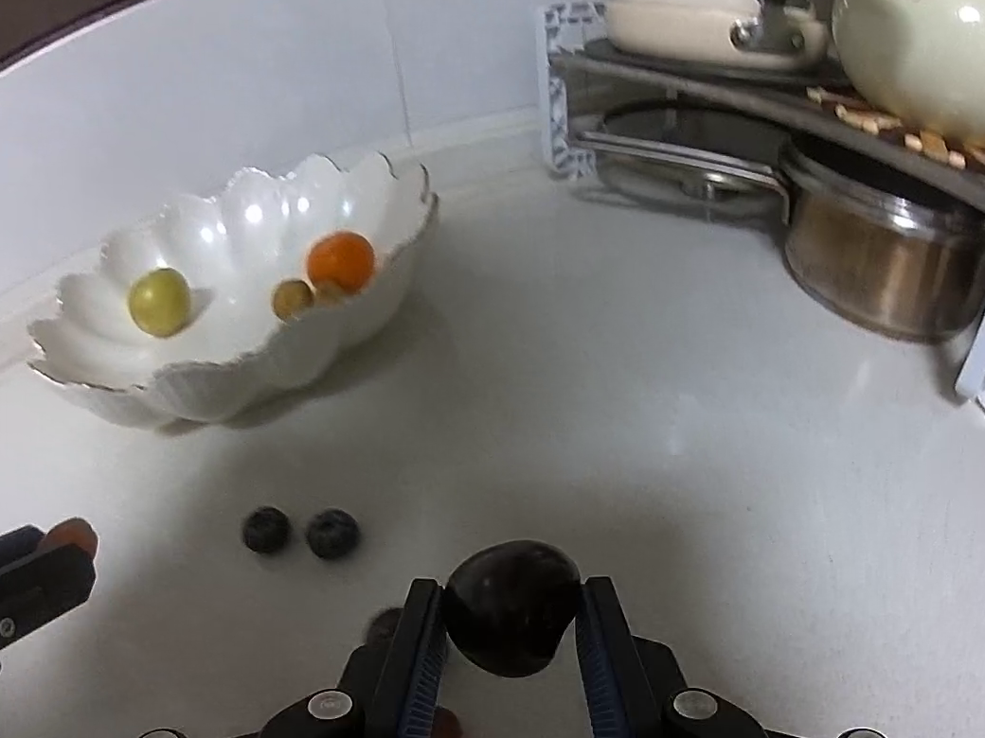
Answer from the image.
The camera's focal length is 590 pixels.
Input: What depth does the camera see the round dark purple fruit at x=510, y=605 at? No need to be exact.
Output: 4 in or so.
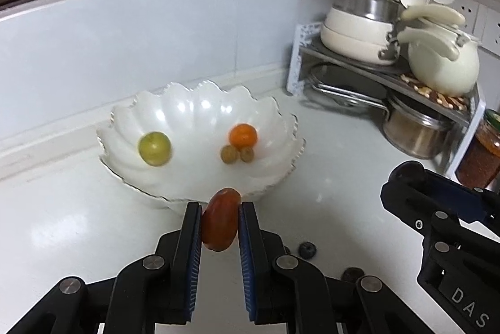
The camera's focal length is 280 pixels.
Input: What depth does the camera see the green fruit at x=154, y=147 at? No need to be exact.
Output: 15 in or so.
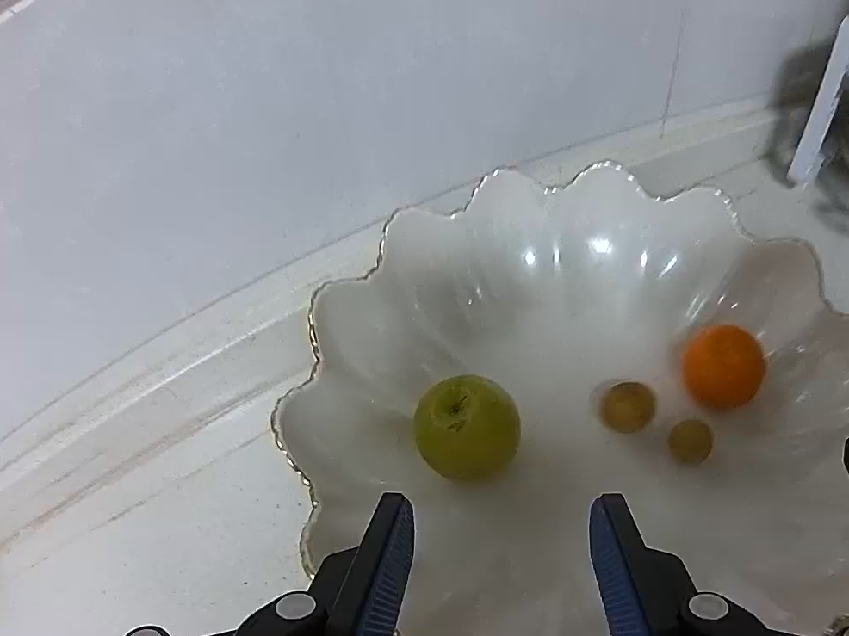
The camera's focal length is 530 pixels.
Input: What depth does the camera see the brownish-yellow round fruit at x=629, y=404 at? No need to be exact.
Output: 10 in or so.
